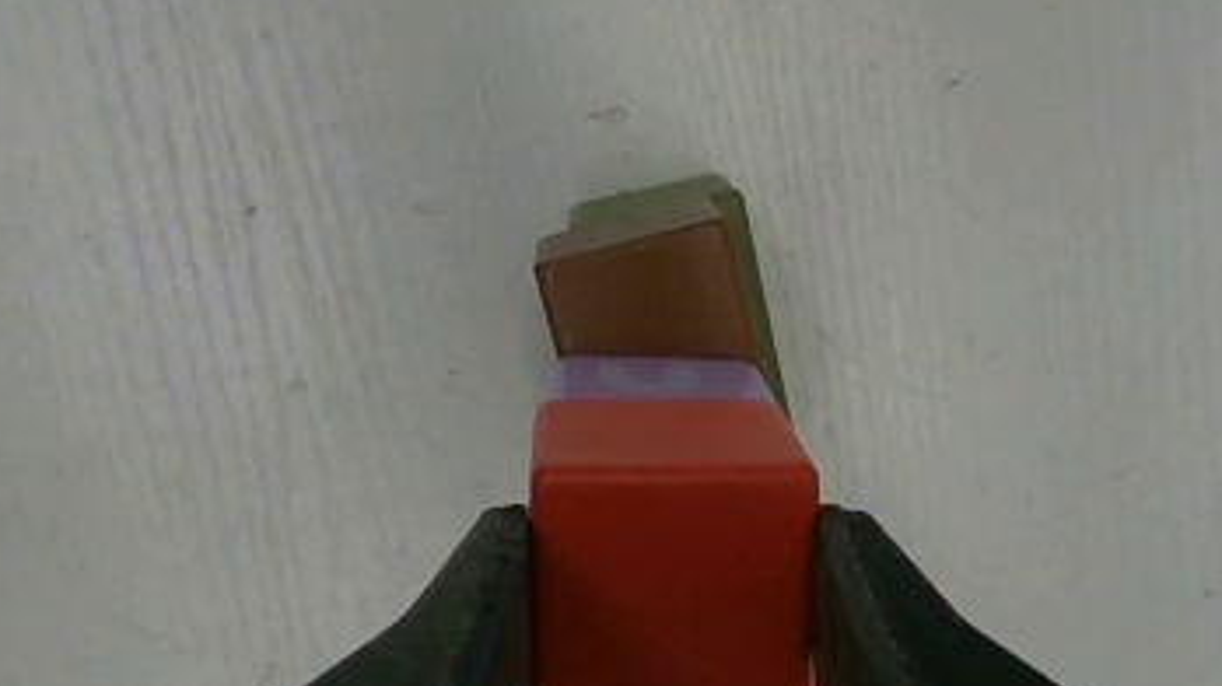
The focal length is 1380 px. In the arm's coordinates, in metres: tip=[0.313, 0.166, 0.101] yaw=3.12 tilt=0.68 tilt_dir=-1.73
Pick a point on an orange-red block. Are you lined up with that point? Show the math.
Orange-red block: pixel (670, 593)
Going straight down, the gripper lands at: (687, 506)
Offset right in the picture ≈ -0.003 m
Offset up in the picture ≈ -0.007 m
Picture right, in the arm's axes = (cos(yaw), sin(yaw)) = (cos(3.12), sin(3.12)) = (-1.000, 0.022)
Picture up, in the arm's axes = (-sin(yaw), cos(yaw)) = (-0.022, -1.000)
Move = offset right * picture right + offset up * picture up = -0.003 * (-1.000, 0.022) + (-0.007) * (-0.022, -1.000) = (0.003, 0.007) m
Target = tip + move = (0.313, 0.166) + (0.003, 0.007) = (0.316, 0.173) m
Length of the move = sqrt(0.003^2 + 0.007^2) = 0.008 m
Lined up (within 0.02 m)? 0.008 < 0.02, so yes
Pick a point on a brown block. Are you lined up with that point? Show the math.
Brown block: pixel (653, 285)
Going straight down, the gripper lands at: (687, 506)
Offset right in the picture ≈ 0.000 m
Offset up in the picture ≈ 0.015 m
Picture right, in the arm's axes = (cos(yaw), sin(yaw)) = (cos(3.12), sin(3.12)) = (-1.000, 0.022)
Picture up, in the arm's axes = (-sin(yaw), cos(yaw)) = (-0.022, -1.000)
Move = offset right * picture right + offset up * picture up = 0.000 * (-1.000, 0.022) + 0.015 * (-0.022, -1.000) = (0.000, -0.015) m
Target = tip + move = (0.313, 0.166) + (0.000, -0.015) = (0.313, 0.151) m
Length of the move = sqrt(0.000^2 + (-0.015)^2) = 0.015 m
Lined up (within 0.02 m)? 0.015 < 0.02, so yes
